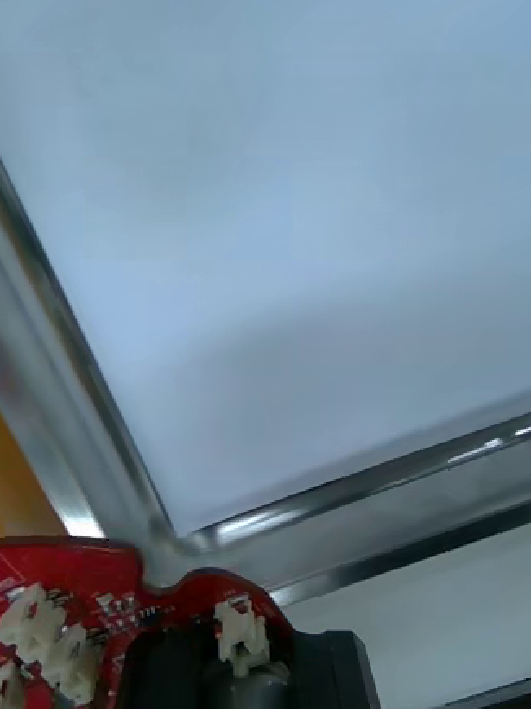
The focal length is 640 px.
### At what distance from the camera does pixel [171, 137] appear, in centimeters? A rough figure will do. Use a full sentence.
From the lens, pixel [171, 137] is about 19 cm away.

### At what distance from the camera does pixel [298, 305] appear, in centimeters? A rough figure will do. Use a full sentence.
From the lens, pixel [298, 305] is about 22 cm away.

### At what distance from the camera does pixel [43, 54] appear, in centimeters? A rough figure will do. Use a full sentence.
From the lens, pixel [43, 54] is about 17 cm away.

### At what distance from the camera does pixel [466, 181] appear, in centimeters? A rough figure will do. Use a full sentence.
From the lens, pixel [466, 181] is about 21 cm away.

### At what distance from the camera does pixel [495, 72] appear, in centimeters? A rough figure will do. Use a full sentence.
From the lens, pixel [495, 72] is about 19 cm away.

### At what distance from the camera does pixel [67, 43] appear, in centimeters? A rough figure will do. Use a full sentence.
From the lens, pixel [67, 43] is about 17 cm away.

